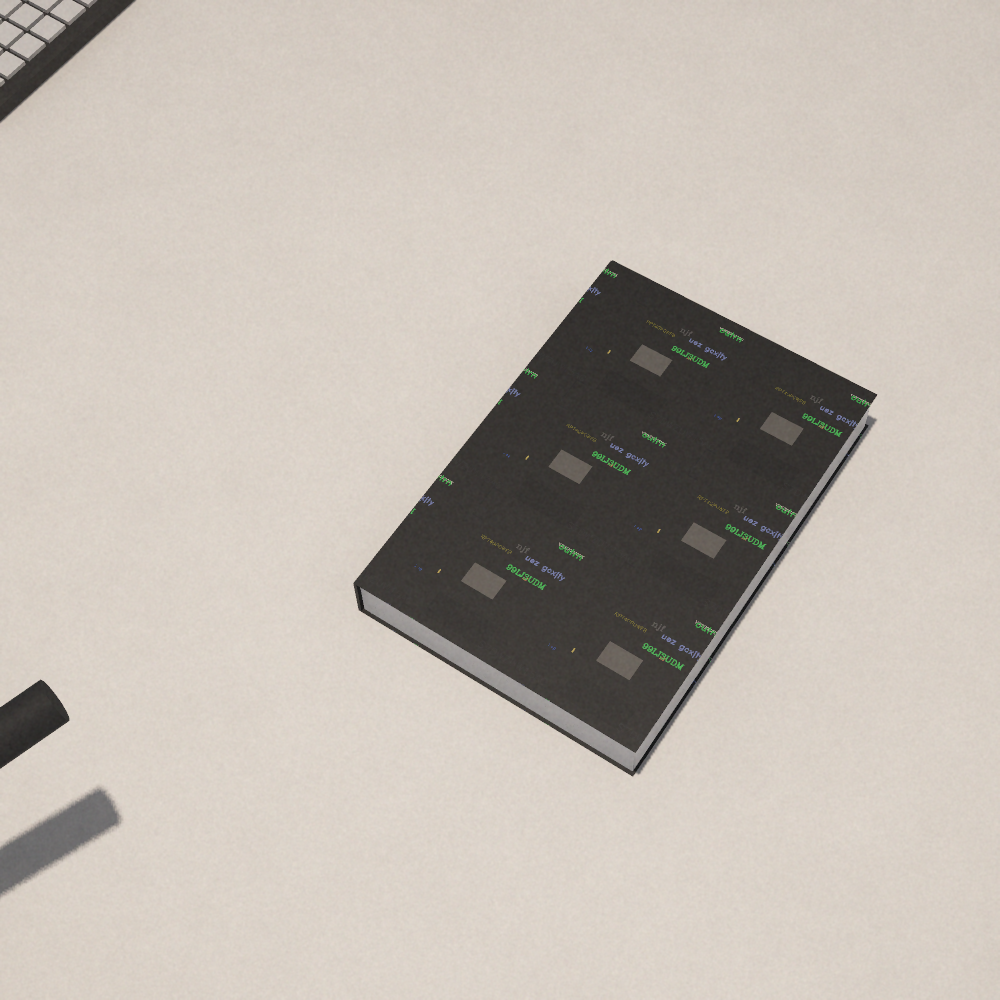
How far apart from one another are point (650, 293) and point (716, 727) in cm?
25.4

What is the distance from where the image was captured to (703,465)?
37.37 inches

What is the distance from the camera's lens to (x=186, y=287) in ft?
3.47

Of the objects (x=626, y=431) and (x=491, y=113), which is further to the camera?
(x=491, y=113)

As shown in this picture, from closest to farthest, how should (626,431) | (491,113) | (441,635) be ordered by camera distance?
(441,635) < (626,431) < (491,113)

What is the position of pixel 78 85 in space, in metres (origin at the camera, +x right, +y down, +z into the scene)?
(-0.270, -0.265, 1.142)

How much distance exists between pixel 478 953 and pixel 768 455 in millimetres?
302

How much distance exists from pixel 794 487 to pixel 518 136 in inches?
12.32

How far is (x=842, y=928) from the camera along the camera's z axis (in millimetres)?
853

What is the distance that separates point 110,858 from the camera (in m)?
0.88

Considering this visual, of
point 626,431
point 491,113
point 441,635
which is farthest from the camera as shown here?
point 491,113

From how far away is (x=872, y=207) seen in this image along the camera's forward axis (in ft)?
3.53

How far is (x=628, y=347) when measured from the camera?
989 mm

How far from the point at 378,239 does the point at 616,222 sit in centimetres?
14.4

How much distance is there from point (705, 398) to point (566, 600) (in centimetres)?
14.5

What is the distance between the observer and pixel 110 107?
3.712 feet

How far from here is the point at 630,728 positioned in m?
0.87

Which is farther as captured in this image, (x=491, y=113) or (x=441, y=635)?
(x=491, y=113)

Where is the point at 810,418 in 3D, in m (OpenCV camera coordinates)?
(0.167, -0.044, 0.963)

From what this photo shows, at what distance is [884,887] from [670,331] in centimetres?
32.3

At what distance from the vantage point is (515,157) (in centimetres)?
110.3

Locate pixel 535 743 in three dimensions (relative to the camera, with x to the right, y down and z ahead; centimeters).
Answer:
(1.8, 12.3, 90.5)
